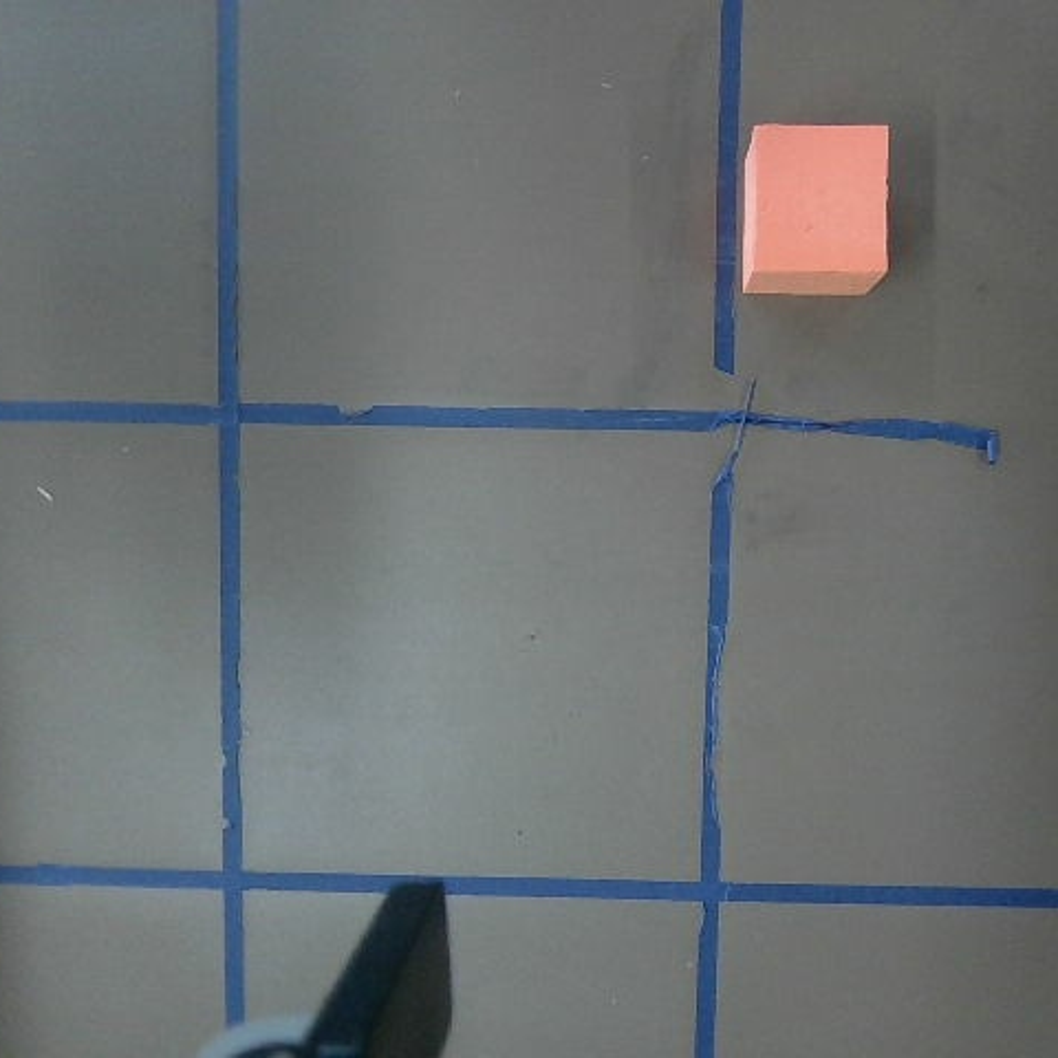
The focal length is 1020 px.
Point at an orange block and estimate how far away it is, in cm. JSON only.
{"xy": [816, 177], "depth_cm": 42.8}
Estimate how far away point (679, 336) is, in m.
0.492
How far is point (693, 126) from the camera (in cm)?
48.4
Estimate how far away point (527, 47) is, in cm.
48.2
